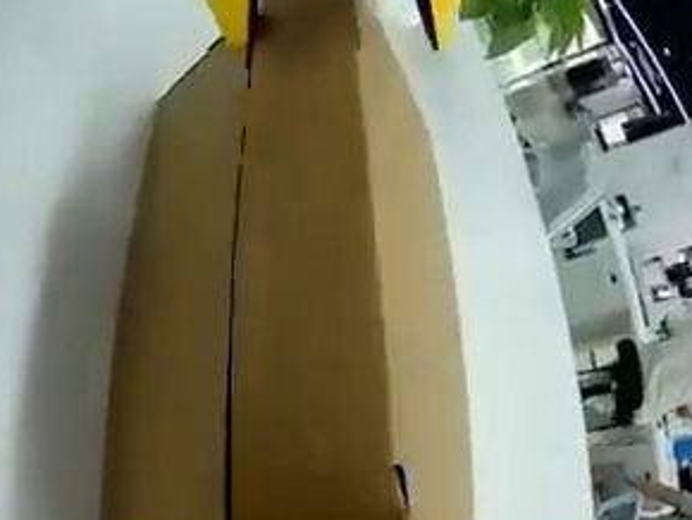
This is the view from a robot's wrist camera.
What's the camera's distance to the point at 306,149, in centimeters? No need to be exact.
Estimated at 15 cm.

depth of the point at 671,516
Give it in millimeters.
It's roughly 1803 mm from the lens.

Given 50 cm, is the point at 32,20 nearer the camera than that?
yes

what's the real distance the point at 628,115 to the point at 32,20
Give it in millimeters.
That's roughly 6003 mm.

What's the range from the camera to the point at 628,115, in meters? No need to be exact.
Approximately 4.93 m.

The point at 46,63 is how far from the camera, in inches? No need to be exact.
Its depth is about 9 in.

